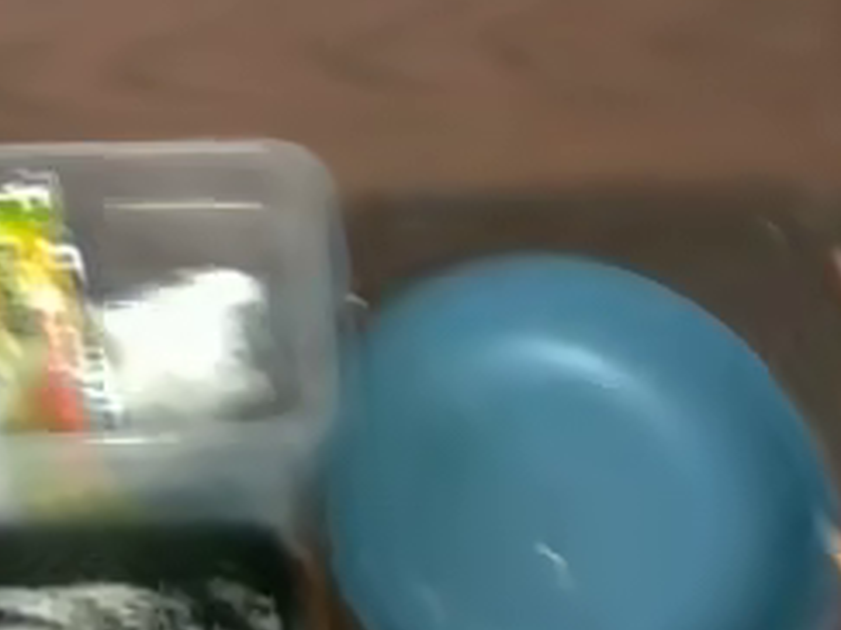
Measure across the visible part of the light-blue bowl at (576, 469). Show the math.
Actual size ~ 19.6 cm
Edges: (327, 500), (832, 500)
Apparent size = 832 - 327 = 505 px
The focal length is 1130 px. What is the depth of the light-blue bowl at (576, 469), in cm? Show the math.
Depth = focal length * actual size / apparent size = 1130 * 19.6 / 505 = 43.9 cm
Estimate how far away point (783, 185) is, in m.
0.579
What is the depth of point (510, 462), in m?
0.483
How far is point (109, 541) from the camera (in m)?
0.436
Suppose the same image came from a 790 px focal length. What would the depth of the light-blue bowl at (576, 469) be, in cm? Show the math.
Depth = focal length * actual size / apparent size = 790 * 19.6 / 505 = 30.7 cm
